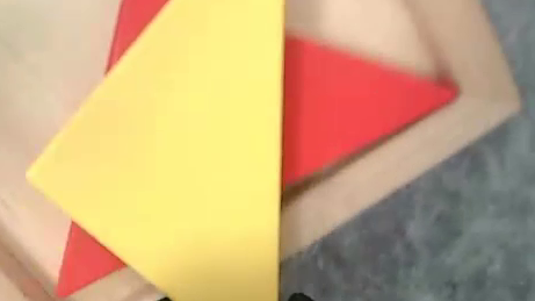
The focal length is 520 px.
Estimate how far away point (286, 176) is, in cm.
12.1
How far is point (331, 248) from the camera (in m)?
0.129
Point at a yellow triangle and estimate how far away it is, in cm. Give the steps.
Position in the image: (187, 193)
Edge pixels: (37, 159), (281, 163)
Size in the image = √((281 - 37)² + (163 - 159)²) = 244 px
Physical size ≈ 5.2 cm
Depth = focal length · physical size / size in the image = 520 · 5.2 / 244 = 11.1 cm
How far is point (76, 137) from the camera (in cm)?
11.0
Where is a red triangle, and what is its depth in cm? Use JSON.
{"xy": [351, 106], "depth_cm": 11.7}
